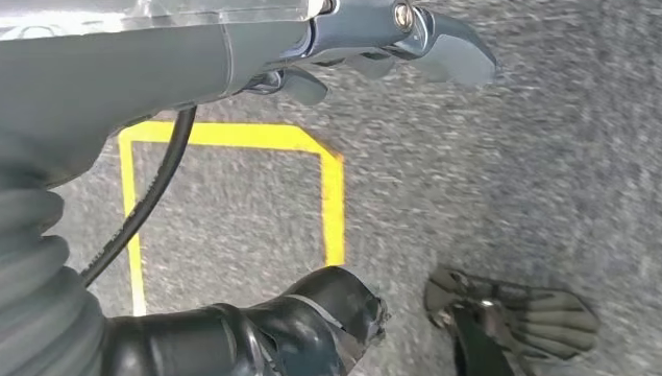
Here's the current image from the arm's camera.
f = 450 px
range to the point at 480,282 - 53.5 cm.
camera range to the point at 541,186 - 47.8 cm.
direct distance the point at 480,282–the point at 428,138 - 18.6 cm.
nearer to lens (the point at 574,315 / the point at 428,138) - The point at 574,315.
dist the point at 574,315 to the point at 538,54 - 28.6 cm.
depth to the point at 522,85 - 47.1 cm.
